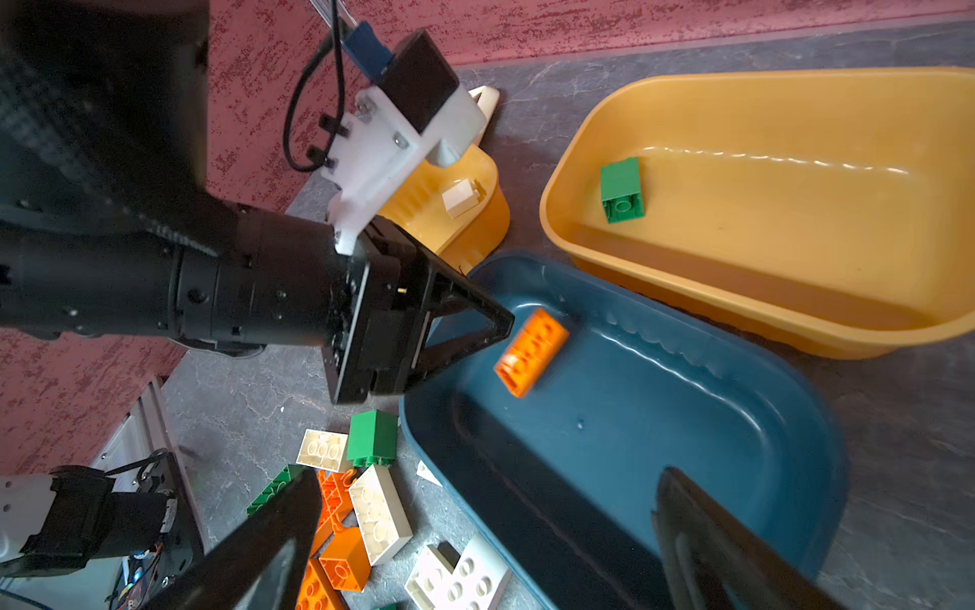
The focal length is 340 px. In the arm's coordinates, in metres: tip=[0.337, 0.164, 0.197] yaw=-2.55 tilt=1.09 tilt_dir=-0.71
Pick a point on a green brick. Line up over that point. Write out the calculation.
Green brick: at (621, 187)
Where the gripper would land: (603, 517)
Gap right in the picture: about 0.063 m
Gap up in the picture: about 0.225 m
Picture right, in the arm's axes = (cos(yaw), sin(yaw)) = (cos(-2.55), sin(-2.55)) = (-0.830, -0.558)
Picture up, in the arm's axes = (-sin(yaw), cos(yaw)) = (0.558, -0.830)
Move = gap right * picture right + gap up * picture up = 0.063 * (-0.830, -0.558) + 0.225 * (0.558, -0.830) = (0.073, -0.222) m
Goal = tip + move = (0.337, 0.164) + (0.073, -0.222) = (0.410, -0.058) m
Length of the move = sqrt(0.073^2 + (-0.222)^2) = 0.234 m
Already lined up (within 0.02 m)? 0.234 >= 0.02, so no
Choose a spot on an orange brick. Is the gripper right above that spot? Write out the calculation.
Orange brick: at (540, 339)
Where the gripper would land: (603, 517)
Gap right in the picture: about -0.023 m
Gap up in the picture: about 0.114 m
Picture right, in the arm's axes = (cos(yaw), sin(yaw)) = (cos(-2.55), sin(-2.55)) = (-0.830, -0.558)
Picture up, in the arm's axes = (-sin(yaw), cos(yaw)) = (0.558, -0.830)
Move = gap right * picture right + gap up * picture up = -0.023 * (-0.830, -0.558) + 0.114 * (0.558, -0.830) = (0.083, -0.082) m
Goal = tip + move = (0.337, 0.164) + (0.083, -0.082) = (0.420, 0.082) m
Length of the move = sqrt(0.083^2 + (-0.082)^2) = 0.117 m
Lined up (within 0.02 m)? 0.117 >= 0.02, so no
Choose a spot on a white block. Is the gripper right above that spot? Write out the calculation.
White block: at (384, 526)
Where the gripper would land: (603, 517)
Gap right in the picture: about -0.173 m
Gap up in the picture: about -0.006 m
Picture right, in the arm's axes = (cos(yaw), sin(yaw)) = (cos(-2.55), sin(-2.55)) = (-0.830, -0.558)
Picture up, in the arm's axes = (-sin(yaw), cos(yaw)) = (0.558, -0.830)
Move = gap right * picture right + gap up * picture up = -0.173 * (-0.830, -0.558) + (-0.006) * (0.558, -0.830) = (0.140, 0.102) m
Goal = tip + move = (0.337, 0.164) + (0.140, 0.102) = (0.477, 0.266) m
Length of the move = sqrt(0.140^2 + 0.102^2) = 0.173 m
Lined up (within 0.02 m)? 0.173 >= 0.02, so no
